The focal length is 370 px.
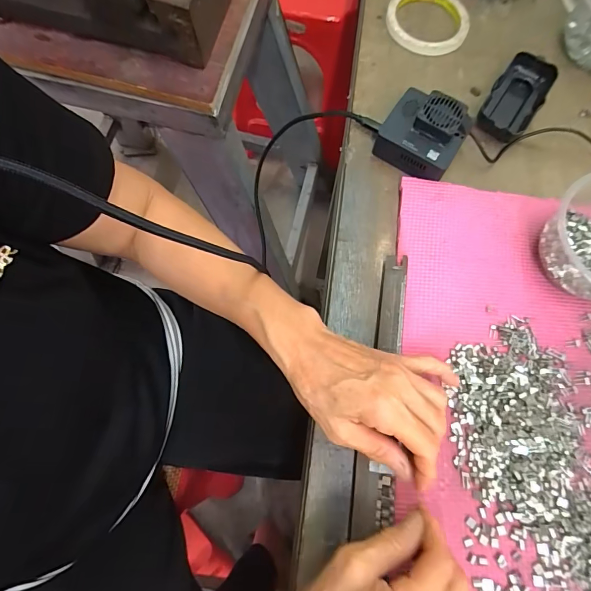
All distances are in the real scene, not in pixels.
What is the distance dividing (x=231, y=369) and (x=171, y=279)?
28.5cm

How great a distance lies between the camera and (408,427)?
0.800ft

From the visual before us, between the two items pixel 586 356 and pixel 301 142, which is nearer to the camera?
pixel 586 356

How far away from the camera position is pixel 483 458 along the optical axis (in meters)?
0.296

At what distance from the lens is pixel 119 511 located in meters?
0.407

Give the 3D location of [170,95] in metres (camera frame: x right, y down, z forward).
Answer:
(-0.150, -0.240, 0.443)

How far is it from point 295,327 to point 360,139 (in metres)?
0.231

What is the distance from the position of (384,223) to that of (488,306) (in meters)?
0.126

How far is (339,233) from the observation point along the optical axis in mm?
359

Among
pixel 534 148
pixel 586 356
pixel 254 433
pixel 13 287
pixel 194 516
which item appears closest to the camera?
pixel 13 287

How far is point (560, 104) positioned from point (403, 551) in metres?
0.465

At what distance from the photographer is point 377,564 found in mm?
232

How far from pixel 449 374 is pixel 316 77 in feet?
3.666

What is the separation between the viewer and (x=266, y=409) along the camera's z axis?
570mm

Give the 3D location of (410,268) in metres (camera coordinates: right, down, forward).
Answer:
(0.108, -0.026, 0.341)

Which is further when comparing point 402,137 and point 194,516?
point 194,516

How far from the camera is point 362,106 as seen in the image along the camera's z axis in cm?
39.7

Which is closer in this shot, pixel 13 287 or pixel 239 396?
pixel 13 287

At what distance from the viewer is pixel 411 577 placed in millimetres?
218

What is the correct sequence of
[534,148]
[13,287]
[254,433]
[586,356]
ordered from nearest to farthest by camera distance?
[13,287] < [586,356] < [534,148] < [254,433]

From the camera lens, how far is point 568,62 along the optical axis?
1.359ft

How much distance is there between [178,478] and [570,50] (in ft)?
2.459

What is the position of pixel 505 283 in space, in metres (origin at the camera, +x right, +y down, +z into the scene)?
(0.198, -0.012, 0.338)
